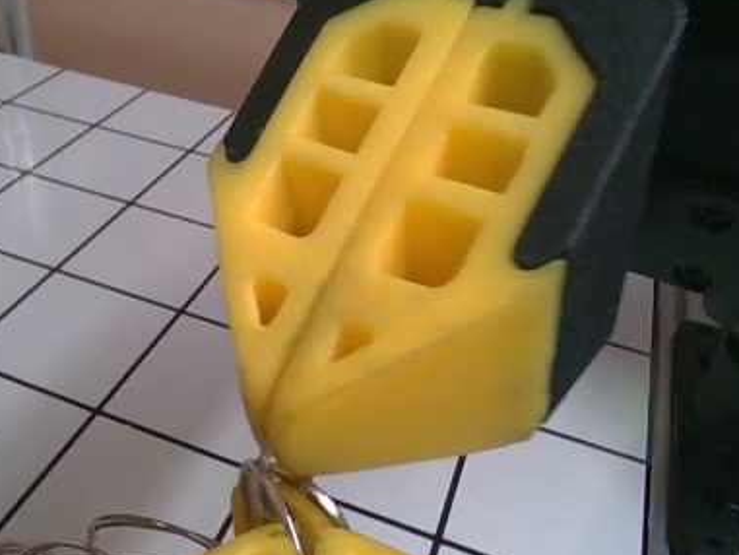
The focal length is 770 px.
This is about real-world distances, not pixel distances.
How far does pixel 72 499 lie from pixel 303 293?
13.12 inches

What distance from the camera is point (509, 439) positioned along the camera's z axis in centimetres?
10.7

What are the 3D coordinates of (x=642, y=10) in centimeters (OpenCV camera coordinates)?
(3.3, -3.3, 9.8)

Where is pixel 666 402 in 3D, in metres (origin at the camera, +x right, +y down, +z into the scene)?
(0.183, 0.078, 0.495)

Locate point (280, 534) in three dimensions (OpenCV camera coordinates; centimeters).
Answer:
(-1.0, 2.9, 8.7)

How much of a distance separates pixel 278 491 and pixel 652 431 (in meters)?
0.421

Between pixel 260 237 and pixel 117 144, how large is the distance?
2.029ft

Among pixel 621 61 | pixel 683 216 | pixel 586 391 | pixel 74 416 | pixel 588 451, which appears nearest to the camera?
pixel 621 61

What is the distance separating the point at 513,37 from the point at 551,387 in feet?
0.151

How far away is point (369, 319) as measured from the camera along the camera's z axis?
9.2 centimetres

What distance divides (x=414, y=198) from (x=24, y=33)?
2.923 ft

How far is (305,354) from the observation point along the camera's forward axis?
92 millimetres

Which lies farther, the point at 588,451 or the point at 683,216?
the point at 588,451

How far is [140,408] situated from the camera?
1.411 ft

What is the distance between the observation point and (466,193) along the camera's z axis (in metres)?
0.095

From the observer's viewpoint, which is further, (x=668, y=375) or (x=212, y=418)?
(x=668, y=375)

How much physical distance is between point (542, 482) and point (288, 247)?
367mm

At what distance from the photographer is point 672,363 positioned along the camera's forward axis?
52.2cm

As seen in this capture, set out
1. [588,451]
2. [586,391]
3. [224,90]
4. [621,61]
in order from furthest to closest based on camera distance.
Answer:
1. [224,90]
2. [586,391]
3. [588,451]
4. [621,61]

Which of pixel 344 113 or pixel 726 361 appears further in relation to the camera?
pixel 726 361

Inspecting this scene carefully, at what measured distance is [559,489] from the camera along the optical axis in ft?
1.400

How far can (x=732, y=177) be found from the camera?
0.435 ft

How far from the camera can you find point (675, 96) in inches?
5.06
